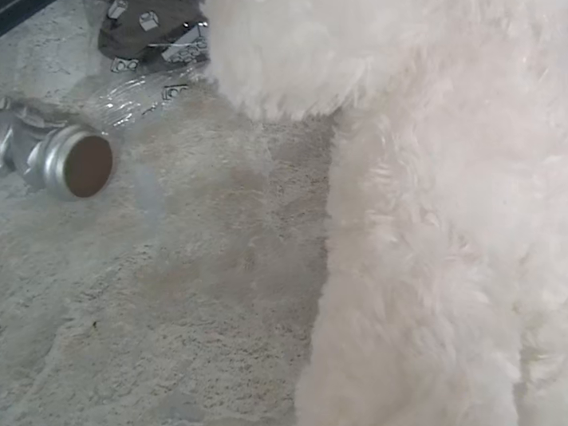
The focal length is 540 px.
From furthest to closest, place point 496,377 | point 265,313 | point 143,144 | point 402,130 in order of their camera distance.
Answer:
1. point 143,144
2. point 265,313
3. point 402,130
4. point 496,377

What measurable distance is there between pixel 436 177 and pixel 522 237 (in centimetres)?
3.4

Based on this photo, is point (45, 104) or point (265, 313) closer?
point (265, 313)

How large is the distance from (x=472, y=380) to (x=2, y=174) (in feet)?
0.696

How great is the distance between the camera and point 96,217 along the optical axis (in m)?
0.250

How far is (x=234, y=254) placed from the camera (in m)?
0.241

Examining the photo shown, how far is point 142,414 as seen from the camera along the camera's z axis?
22.4 centimetres

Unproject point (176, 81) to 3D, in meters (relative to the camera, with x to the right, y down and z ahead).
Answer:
(-0.045, -0.055, 0.264)

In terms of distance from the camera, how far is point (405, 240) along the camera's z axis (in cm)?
14.9

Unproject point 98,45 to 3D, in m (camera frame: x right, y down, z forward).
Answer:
(-0.074, -0.067, 0.256)

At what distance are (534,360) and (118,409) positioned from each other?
15.7 cm

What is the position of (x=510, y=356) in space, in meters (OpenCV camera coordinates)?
(0.063, 0.038, 0.138)

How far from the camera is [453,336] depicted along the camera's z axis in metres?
0.130

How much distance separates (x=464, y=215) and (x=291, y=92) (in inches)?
2.44

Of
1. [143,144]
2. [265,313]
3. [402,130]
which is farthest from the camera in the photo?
[143,144]

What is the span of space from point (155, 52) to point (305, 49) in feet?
0.353

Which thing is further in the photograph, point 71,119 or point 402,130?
point 71,119

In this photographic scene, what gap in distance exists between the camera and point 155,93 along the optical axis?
0.262m

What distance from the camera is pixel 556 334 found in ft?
0.514

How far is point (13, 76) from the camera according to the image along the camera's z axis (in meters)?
0.272

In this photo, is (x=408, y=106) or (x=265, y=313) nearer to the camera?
(x=408, y=106)

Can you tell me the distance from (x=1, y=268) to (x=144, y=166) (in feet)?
0.211

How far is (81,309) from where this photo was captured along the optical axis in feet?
0.782
